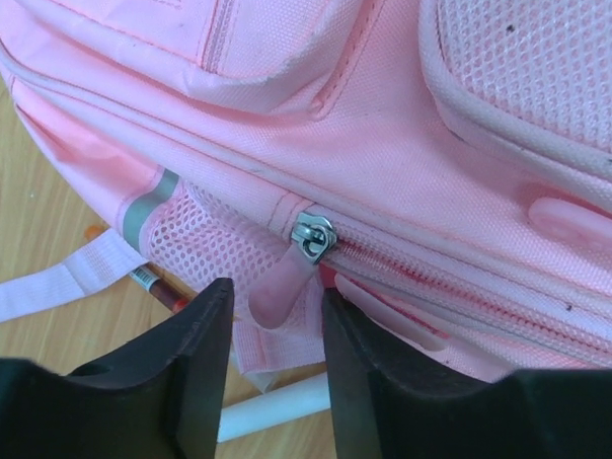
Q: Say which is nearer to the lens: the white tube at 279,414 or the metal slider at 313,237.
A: Pretty sure it's the metal slider.
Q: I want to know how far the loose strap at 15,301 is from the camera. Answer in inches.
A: 11.1 inches or so.
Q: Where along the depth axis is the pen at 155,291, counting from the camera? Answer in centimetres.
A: 23.1 centimetres from the camera.
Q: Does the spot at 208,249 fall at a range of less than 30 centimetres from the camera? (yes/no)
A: yes
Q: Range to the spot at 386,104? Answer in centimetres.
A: It's 11.5 centimetres away.
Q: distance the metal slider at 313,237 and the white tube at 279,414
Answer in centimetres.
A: Straight line: 12.1 centimetres.
